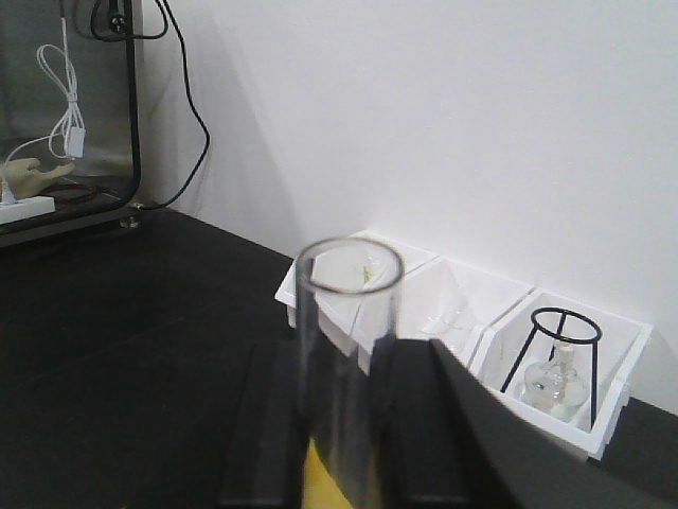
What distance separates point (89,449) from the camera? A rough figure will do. 22 inches.
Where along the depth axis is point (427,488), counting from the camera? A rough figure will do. 3 inches.
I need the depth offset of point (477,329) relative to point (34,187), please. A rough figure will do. -15 inches.
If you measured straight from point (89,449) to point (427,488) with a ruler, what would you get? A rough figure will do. 23 inches.
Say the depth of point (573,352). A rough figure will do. 25 inches.
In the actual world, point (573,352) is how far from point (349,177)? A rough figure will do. 19 inches.
